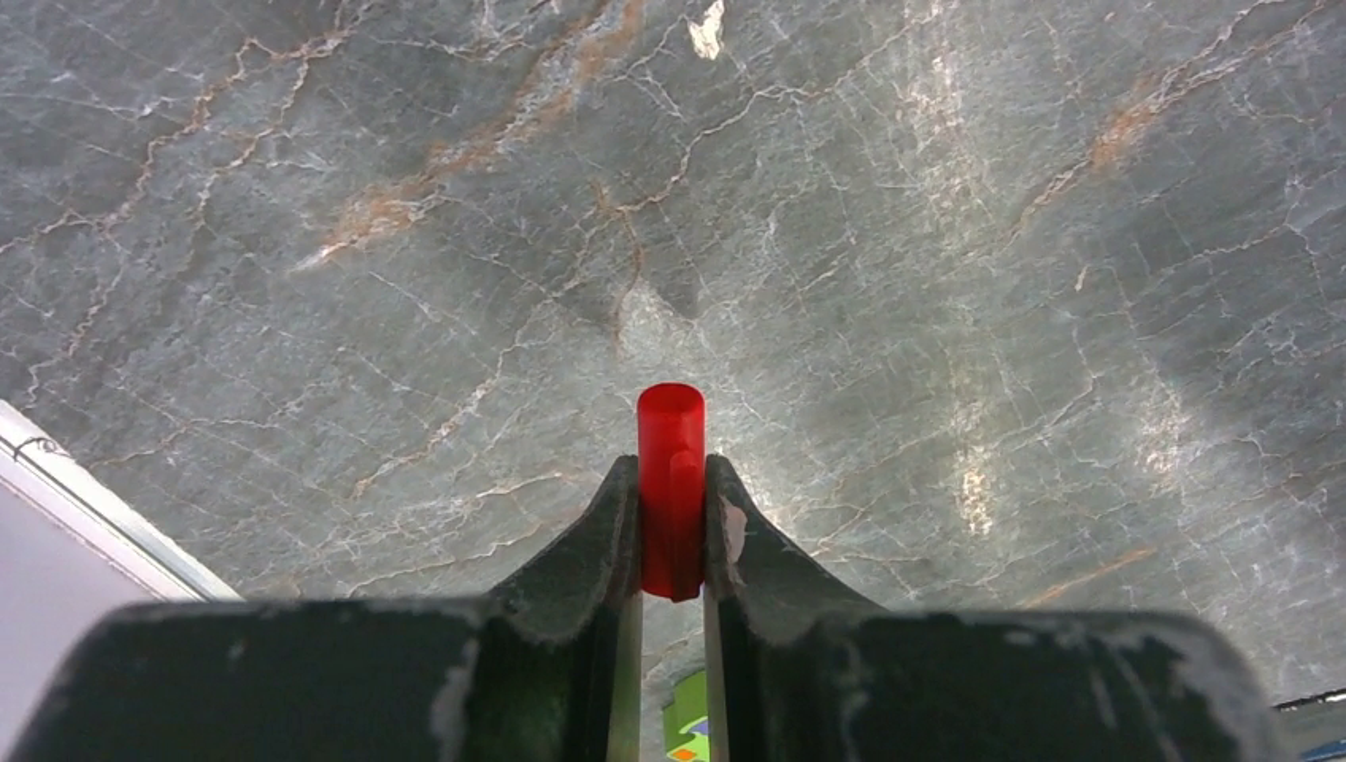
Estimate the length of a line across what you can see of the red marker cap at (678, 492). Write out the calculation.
Physical size ≈ 1.1 cm
Opposite edges: (640, 492), (703, 492)
Size in the image = 703 - 640 = 63 px
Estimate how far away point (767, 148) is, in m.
0.146
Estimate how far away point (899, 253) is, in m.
0.165
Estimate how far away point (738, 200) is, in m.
0.153
